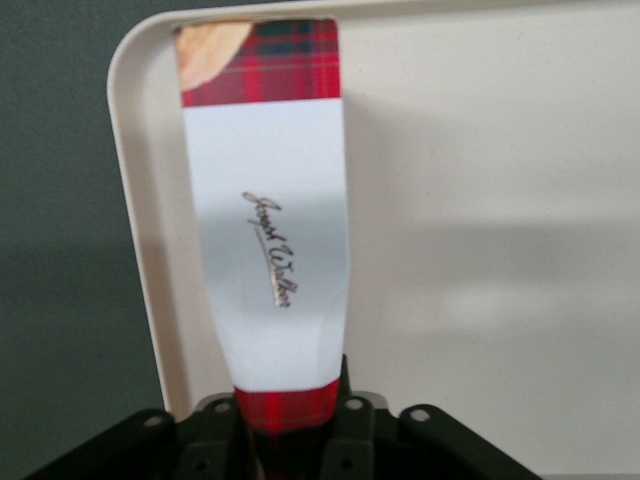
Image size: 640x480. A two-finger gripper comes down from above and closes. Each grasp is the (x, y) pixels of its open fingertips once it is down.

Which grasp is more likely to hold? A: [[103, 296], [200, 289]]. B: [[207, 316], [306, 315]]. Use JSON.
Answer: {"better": "A", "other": "misses"}

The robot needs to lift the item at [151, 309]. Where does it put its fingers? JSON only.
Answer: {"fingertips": [[114, 328], [201, 319]]}

